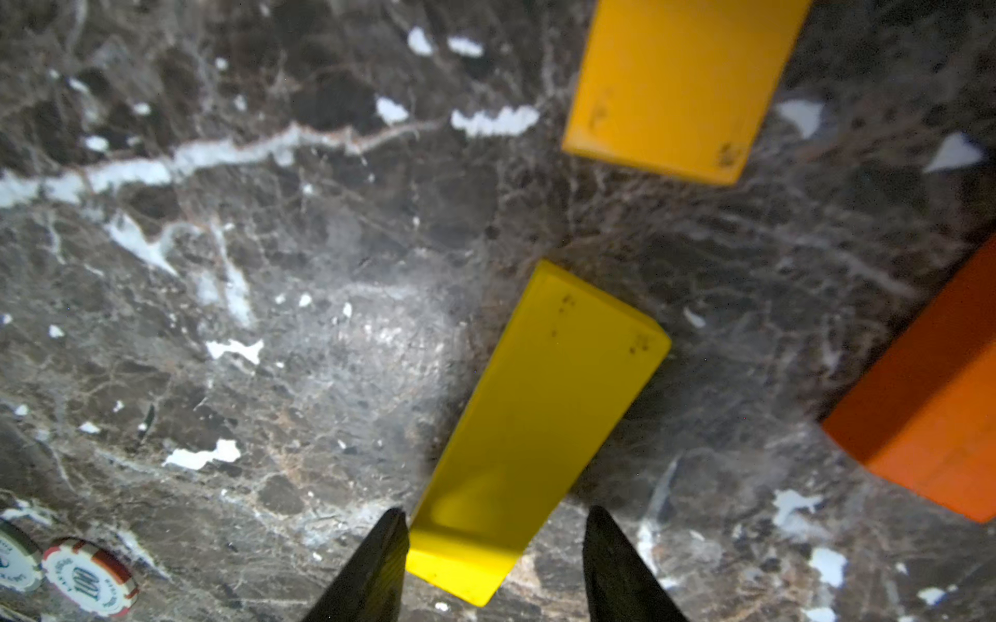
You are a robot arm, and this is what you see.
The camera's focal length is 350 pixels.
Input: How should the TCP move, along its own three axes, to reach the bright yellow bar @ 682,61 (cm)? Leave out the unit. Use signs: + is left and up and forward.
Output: [-2.8, 9.7, 0.1]
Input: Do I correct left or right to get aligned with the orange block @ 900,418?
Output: right
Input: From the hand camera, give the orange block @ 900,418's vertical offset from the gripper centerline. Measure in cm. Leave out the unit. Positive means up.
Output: 4.0
